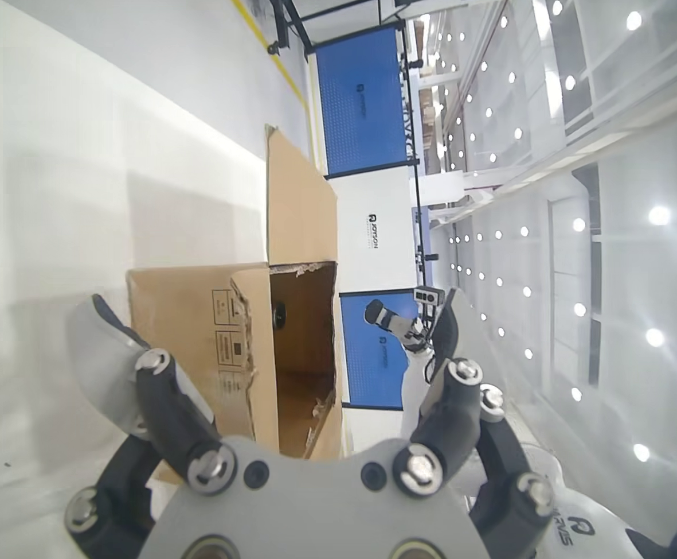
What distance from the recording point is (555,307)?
507.0 centimetres

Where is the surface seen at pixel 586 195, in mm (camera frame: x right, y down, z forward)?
(3794, -1276, 4257)

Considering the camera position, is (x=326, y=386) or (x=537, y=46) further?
(x=537, y=46)

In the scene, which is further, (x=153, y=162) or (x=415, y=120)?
(x=415, y=120)

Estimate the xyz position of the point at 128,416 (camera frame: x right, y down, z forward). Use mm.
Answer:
(-59, 39, 71)

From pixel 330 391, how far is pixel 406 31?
377.0 centimetres

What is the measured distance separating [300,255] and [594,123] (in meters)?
5.384

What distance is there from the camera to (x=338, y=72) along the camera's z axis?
3081 millimetres

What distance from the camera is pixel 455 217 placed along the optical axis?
6.764m

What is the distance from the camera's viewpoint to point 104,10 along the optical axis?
804mm

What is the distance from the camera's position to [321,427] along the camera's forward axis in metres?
0.377

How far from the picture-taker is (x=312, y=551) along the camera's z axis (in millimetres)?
46

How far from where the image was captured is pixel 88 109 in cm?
22.5

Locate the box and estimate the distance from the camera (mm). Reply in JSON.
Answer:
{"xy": [196, 330], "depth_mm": 246}

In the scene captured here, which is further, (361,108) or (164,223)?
(361,108)

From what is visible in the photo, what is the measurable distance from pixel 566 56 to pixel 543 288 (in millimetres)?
3745

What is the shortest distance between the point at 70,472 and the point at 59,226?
20.8 cm

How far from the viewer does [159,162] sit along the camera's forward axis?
31.1 cm
